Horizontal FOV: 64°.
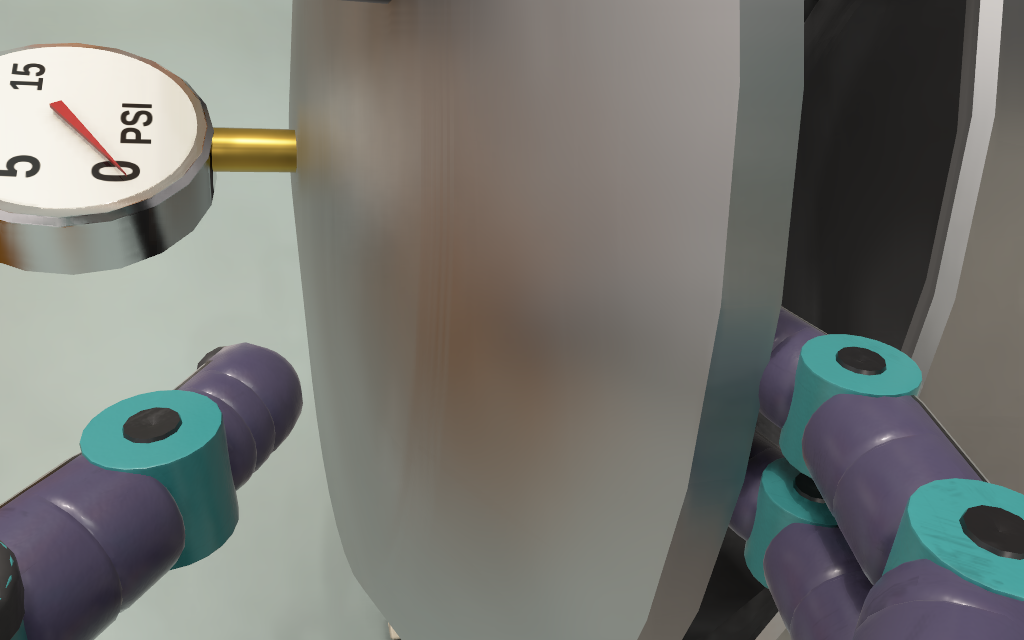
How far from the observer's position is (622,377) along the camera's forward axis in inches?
4.22

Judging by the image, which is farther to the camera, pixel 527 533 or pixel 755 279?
pixel 527 533

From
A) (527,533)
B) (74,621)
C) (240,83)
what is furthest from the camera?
(240,83)

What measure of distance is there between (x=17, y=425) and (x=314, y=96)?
55.1 centimetres

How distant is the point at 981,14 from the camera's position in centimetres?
10.8

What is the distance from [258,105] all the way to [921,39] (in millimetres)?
743

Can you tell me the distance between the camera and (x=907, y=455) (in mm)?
80

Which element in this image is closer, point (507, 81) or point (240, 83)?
point (507, 81)

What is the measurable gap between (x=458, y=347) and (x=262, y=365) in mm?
30

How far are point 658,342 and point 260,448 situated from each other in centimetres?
5.3

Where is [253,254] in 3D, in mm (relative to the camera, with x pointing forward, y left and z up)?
(794, 251, 64)

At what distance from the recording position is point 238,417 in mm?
102

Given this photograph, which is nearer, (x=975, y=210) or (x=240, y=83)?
(x=975, y=210)

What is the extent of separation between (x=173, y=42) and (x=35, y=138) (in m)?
0.844

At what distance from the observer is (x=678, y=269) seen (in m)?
0.098

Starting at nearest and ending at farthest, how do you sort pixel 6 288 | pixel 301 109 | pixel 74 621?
1. pixel 74 621
2. pixel 301 109
3. pixel 6 288

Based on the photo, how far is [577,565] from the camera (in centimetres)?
12.3

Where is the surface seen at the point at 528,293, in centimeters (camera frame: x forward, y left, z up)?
(11.4, -0.2, 0.4)

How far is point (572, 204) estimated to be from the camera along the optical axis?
10.6cm

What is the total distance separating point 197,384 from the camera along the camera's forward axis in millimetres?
103

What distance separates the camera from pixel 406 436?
0.146 m

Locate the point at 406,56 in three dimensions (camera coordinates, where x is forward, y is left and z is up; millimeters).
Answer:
(129, 17, 41)

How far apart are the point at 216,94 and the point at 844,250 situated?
0.745 meters
